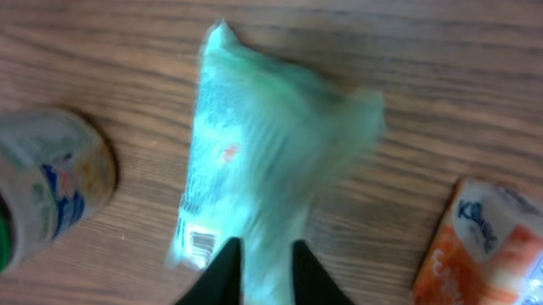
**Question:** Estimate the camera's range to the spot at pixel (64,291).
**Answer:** Around 200 mm.

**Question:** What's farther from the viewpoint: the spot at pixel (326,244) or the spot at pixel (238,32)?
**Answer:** The spot at pixel (326,244).

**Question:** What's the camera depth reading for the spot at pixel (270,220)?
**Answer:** Around 146 mm.

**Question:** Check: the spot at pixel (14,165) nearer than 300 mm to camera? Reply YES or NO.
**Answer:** YES.

